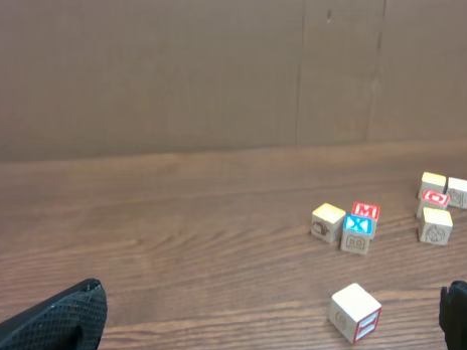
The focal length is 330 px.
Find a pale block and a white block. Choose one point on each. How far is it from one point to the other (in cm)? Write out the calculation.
Pale block: at (436, 224), depth: about 37.2 cm
White block: at (355, 308), depth: about 26.8 cm
Offset in the image plane: about 13.1 cm
Depth offset = 37.2 - 26.8 = 10.4 cm
Straight-line distance = sqrt(offset in the image plane^2 + depth offset^2) = sqrt(13.1^2 + 10.4^2) = 16.7 cm
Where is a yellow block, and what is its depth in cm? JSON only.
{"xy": [326, 211], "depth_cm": 38.8}
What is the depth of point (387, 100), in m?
0.631
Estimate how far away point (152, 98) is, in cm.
56.5
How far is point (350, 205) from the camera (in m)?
0.455
